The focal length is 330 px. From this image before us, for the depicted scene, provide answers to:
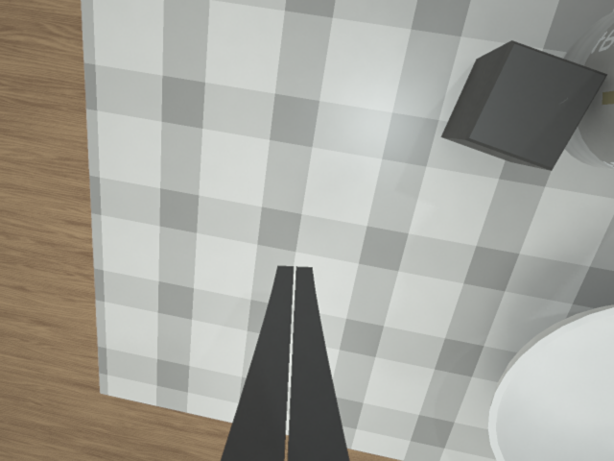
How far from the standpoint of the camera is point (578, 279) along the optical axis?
0.463 feet

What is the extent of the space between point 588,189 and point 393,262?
80 mm

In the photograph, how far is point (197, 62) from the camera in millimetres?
132

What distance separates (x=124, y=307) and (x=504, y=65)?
19.0 cm

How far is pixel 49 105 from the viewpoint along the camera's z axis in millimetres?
1113

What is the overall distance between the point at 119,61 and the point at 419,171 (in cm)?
13.0

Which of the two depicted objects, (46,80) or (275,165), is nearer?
(275,165)

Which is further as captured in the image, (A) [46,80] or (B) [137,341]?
(A) [46,80]

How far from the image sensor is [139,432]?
4.986ft

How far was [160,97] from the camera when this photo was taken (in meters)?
0.138

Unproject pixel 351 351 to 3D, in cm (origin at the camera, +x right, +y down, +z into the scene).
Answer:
(2.2, 6.0, 16.4)

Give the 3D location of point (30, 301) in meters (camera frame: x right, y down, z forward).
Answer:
(-1.139, 0.290, 1.366)

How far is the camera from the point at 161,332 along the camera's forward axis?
17.3 cm

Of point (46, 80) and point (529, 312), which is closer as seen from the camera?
point (529, 312)

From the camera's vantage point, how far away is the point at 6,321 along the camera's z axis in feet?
4.632

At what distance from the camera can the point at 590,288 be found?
141mm

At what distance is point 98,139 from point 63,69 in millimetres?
1254

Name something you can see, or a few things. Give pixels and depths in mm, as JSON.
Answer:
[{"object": "bowl", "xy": [558, 394], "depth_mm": 154}, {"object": "block", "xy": [522, 105], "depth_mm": 98}]
